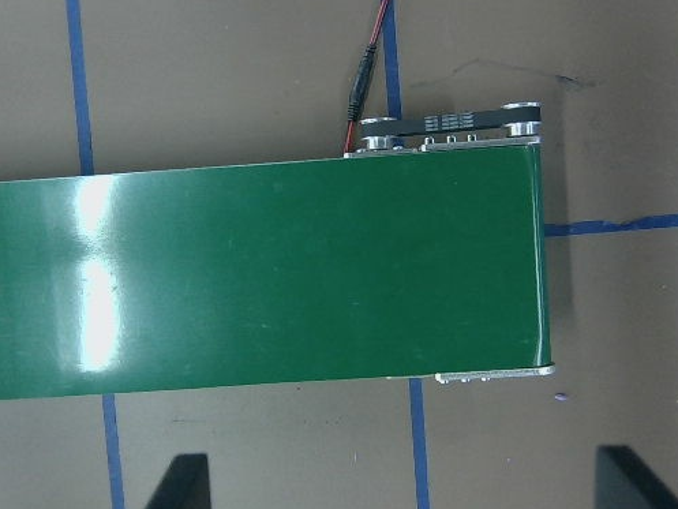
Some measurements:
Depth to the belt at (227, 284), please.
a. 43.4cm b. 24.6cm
a. 43.4cm
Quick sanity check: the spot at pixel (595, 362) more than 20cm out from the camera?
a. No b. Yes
b. Yes
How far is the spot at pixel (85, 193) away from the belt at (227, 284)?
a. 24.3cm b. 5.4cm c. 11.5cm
c. 11.5cm
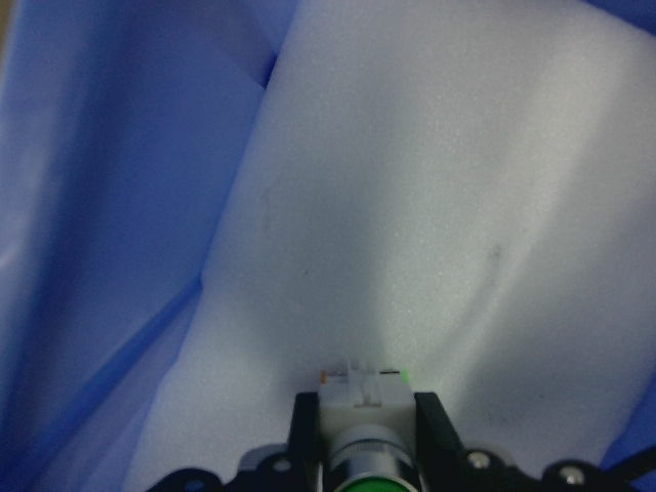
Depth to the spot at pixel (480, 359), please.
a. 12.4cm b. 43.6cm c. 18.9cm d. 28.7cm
c. 18.9cm
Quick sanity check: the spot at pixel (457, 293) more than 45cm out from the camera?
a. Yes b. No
b. No
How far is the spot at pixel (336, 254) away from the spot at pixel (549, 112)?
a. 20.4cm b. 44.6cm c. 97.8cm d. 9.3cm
d. 9.3cm
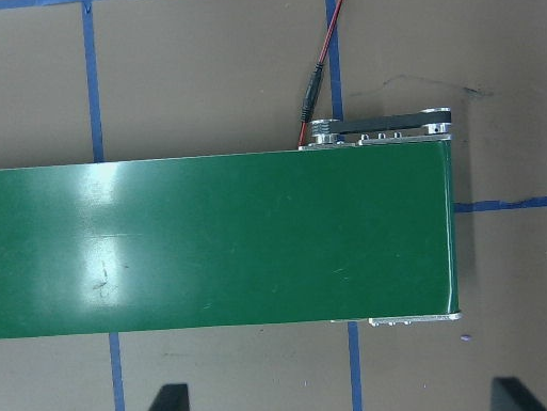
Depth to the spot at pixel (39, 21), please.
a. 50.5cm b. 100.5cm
a. 50.5cm
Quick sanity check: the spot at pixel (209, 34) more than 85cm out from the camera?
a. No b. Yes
a. No
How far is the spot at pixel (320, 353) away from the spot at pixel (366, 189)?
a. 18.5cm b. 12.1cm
a. 18.5cm
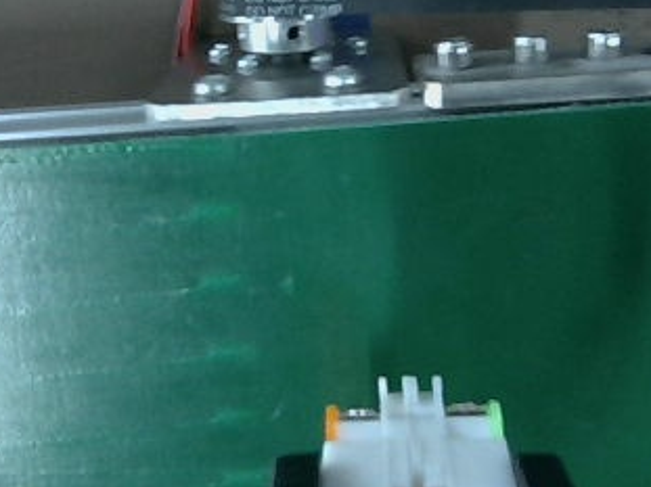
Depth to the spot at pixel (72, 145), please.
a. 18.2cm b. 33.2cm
a. 18.2cm
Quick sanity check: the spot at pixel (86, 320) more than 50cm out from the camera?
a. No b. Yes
a. No
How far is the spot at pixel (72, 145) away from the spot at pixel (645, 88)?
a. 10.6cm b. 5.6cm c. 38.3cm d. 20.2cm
a. 10.6cm
